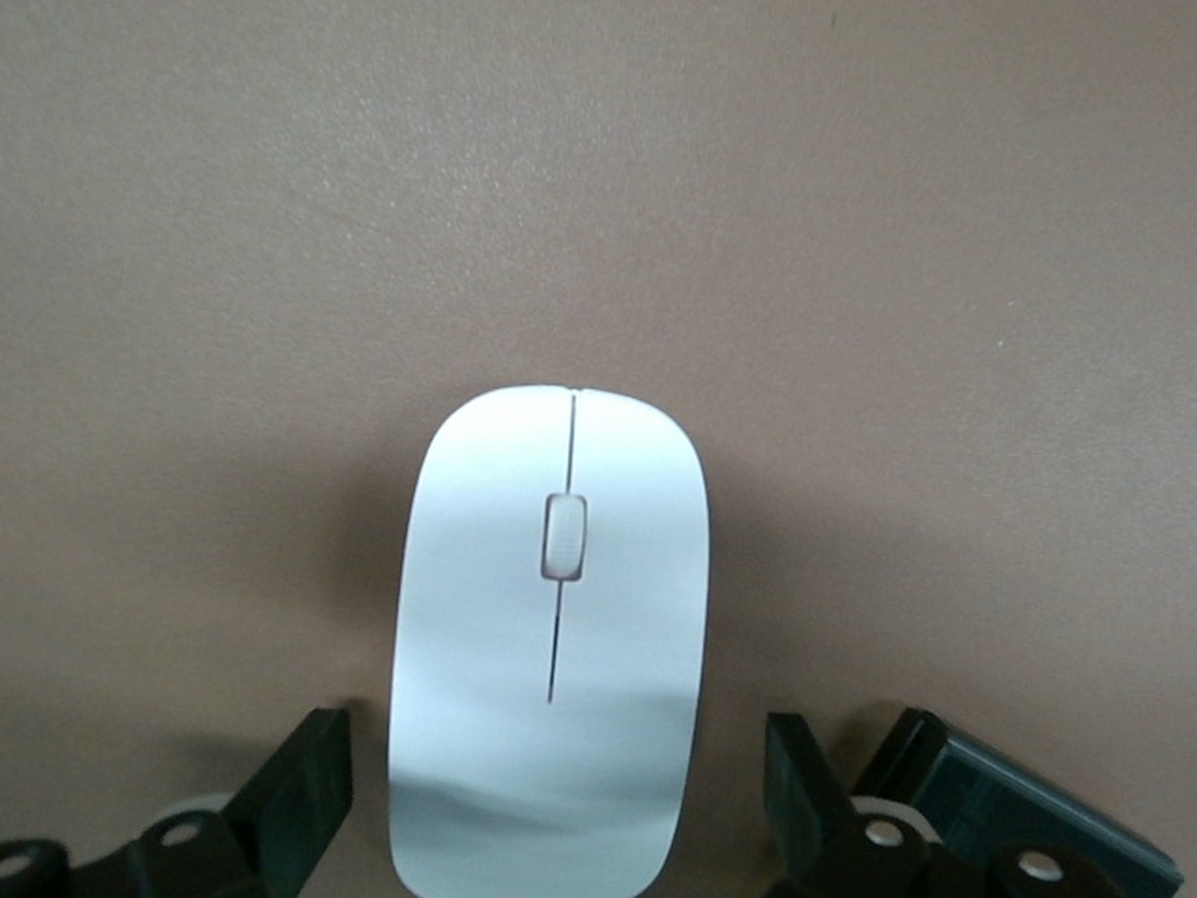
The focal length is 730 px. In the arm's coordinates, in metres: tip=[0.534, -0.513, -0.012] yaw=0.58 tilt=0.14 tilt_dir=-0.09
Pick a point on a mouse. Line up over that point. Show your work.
Mouse: pixel (552, 638)
Where the gripper would land: (558, 731)
Gap right in the picture ≈ 0.000 m
Gap up in the picture ≈ 0.029 m
Picture right, in the arm's axes = (cos(yaw), sin(yaw)) = (cos(0.58), sin(0.58)) = (0.836, 0.548)
Picture up, in the arm's axes = (-sin(yaw), cos(yaw)) = (-0.548, 0.836)
Move = gap right × picture right + gap up × picture up = 0.000 × (0.836, 0.548) + 0.029 × (-0.548, 0.836) = (-0.016, 0.024) m
Target = tip + move = (0.534, -0.513) + (-0.016, 0.024) = (0.518, -0.489) m
Length of the move = √((-0.016)² + 0.024²) = 0.029 m
Lined up already (within 0.02 m)? 0.029 ≥ 0.02, so no
